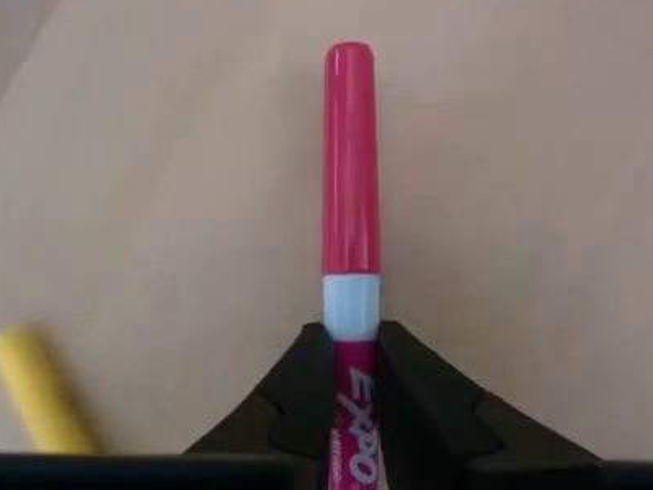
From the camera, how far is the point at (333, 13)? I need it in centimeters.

12.3 cm

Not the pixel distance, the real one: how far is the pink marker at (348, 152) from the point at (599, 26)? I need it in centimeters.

6.4 cm

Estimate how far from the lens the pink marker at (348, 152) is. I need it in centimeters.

10.5 cm

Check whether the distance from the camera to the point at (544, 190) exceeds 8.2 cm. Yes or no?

yes

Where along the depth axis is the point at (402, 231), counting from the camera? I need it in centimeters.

11.8 cm

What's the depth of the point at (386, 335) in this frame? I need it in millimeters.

96 mm

